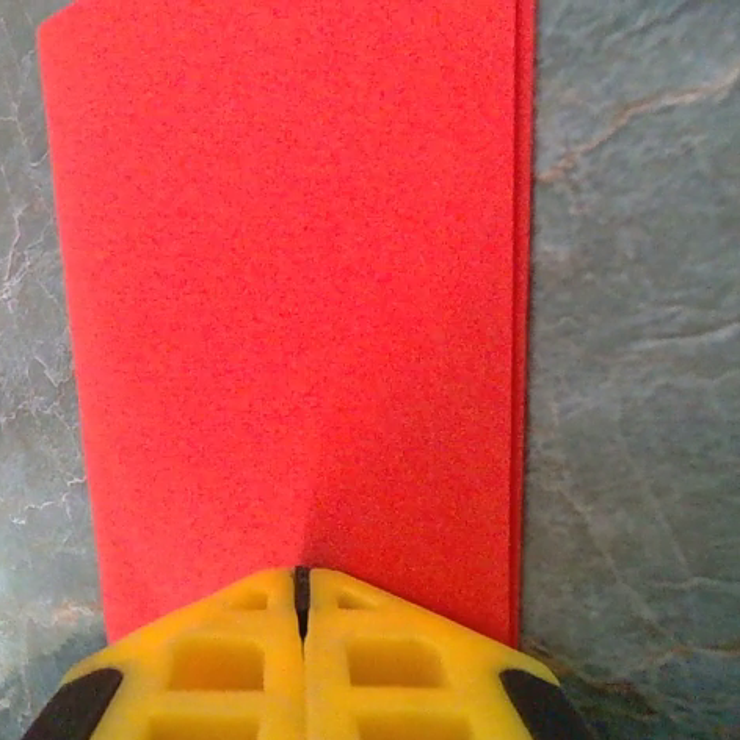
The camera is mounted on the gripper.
(1) Need the left-right offset of the red sheet at (292, 181) wrt the fingertips. (Unit: cm) Use signs: + is right.
Solution: -0.3
(2) In the picture from the camera on the wrist, what's the up/down difference between the red sheet at (292, 181) and the gripper's direction line in cm? Use signs: + is up.
Solution: 5.9
